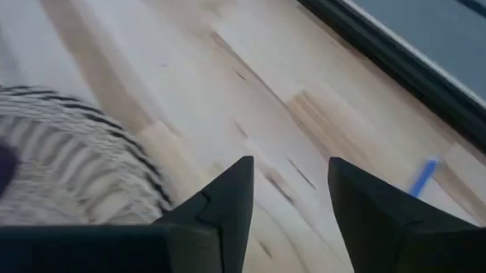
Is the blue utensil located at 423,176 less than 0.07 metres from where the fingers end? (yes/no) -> No
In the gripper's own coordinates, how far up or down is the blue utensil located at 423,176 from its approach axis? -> 0.056 metres down
